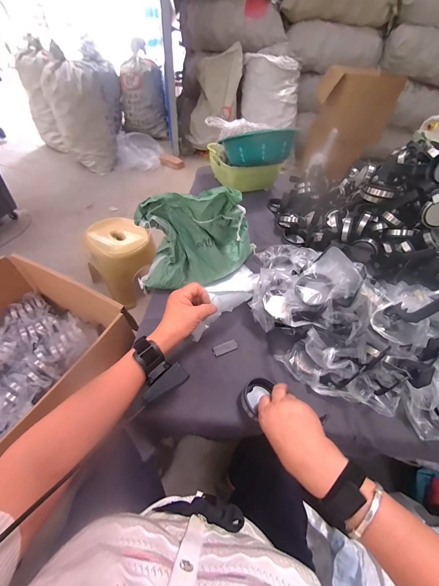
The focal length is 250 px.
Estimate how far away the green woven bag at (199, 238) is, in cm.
54.9
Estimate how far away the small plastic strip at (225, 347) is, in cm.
49.5
